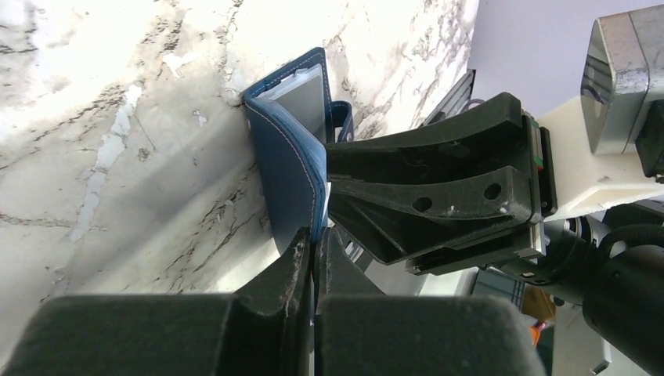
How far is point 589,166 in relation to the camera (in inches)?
5.26

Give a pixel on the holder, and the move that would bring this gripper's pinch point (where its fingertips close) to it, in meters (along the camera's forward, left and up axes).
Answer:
(290,150), offset (-0.001, 0.012, 0.037)

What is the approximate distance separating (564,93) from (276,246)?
661mm

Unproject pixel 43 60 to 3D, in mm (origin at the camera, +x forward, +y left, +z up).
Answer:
(98, 85, 38)

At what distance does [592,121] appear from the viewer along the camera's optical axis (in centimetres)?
13.0

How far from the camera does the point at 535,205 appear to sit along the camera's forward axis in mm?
138

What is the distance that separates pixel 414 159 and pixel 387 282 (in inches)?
15.83

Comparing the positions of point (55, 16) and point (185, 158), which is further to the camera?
point (185, 158)

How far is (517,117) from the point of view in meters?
0.161

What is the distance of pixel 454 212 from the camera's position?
0.151 meters

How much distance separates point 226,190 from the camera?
18.0 cm

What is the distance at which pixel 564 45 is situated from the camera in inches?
23.40

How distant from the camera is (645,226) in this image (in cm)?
20.3

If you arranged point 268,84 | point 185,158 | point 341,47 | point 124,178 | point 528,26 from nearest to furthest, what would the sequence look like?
point 124,178 < point 185,158 < point 268,84 < point 341,47 < point 528,26

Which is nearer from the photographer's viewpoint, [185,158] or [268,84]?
[185,158]

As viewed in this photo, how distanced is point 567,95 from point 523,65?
3.94 inches

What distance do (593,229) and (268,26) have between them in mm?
213

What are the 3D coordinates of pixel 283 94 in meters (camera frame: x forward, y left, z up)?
(0.190, 0.029, 0.055)
